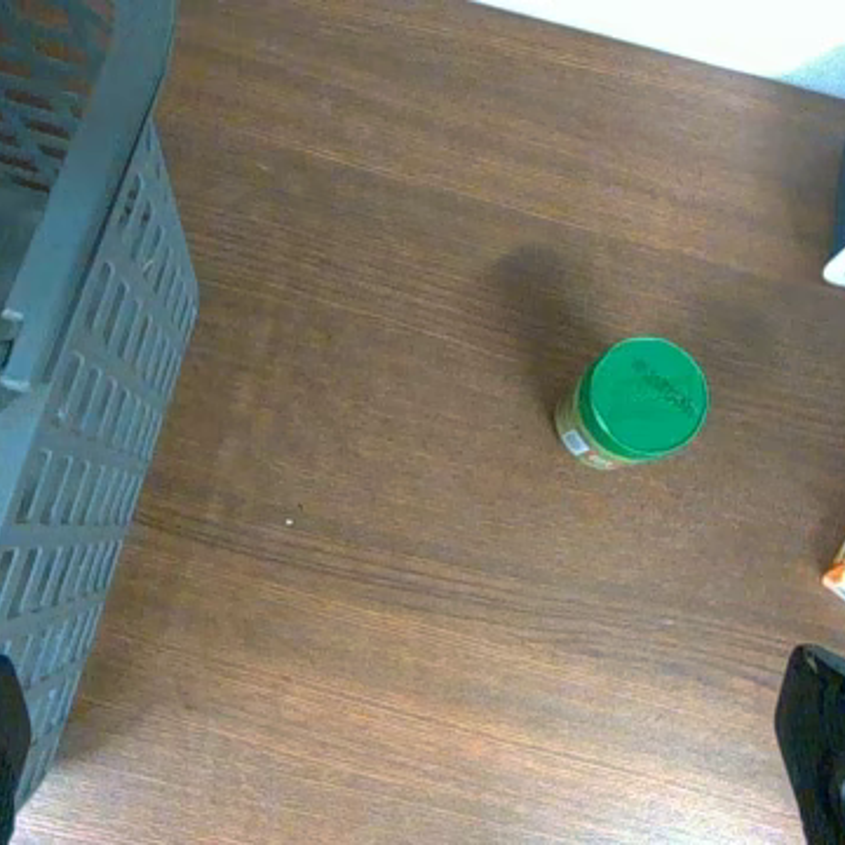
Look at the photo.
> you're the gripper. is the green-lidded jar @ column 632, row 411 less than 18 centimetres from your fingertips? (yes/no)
No.
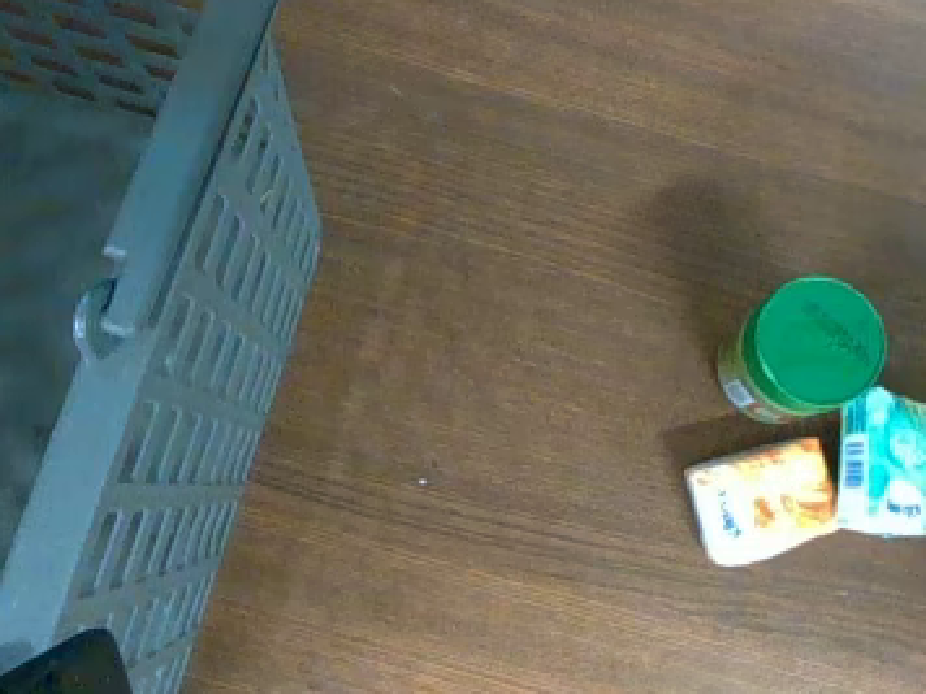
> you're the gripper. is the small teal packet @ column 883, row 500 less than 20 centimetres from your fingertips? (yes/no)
No.
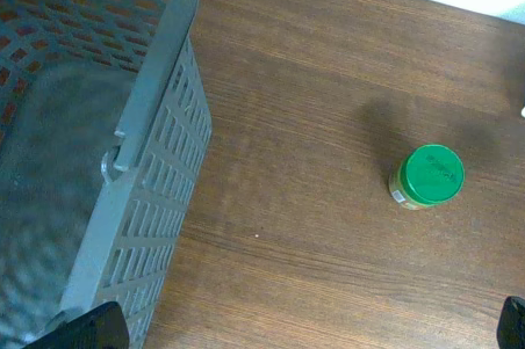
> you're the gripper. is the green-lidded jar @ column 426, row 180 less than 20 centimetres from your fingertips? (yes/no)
No.
